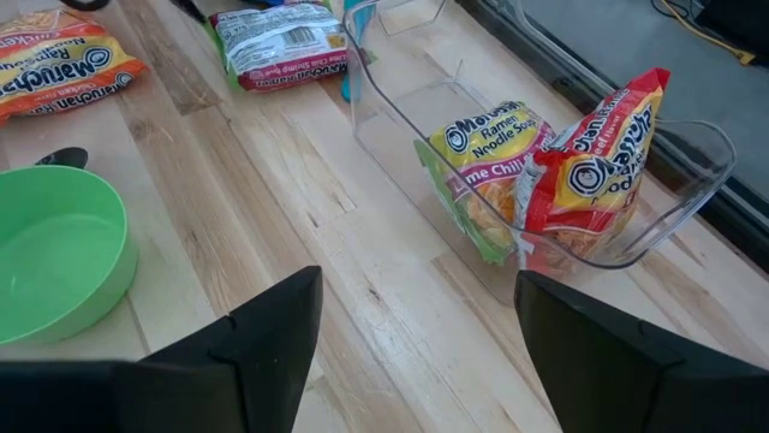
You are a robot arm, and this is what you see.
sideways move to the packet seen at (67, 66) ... 0.283 m left.
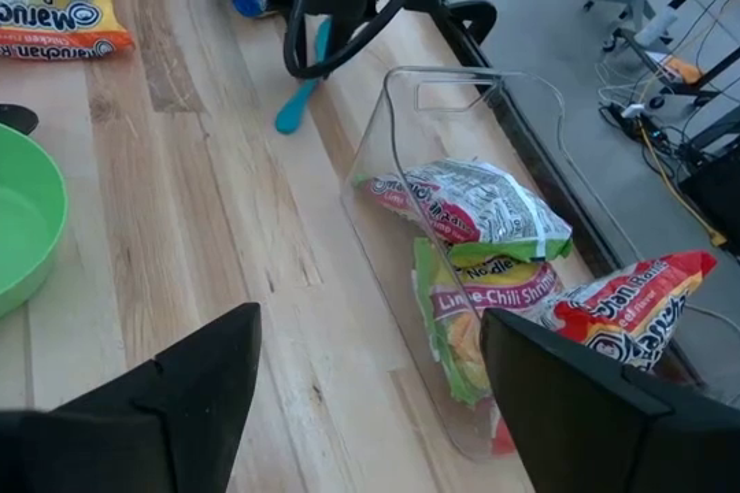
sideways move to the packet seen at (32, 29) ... 0.221 m left.
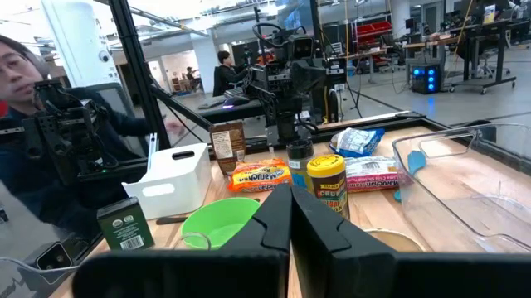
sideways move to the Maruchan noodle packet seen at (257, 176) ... 0.029 m left.
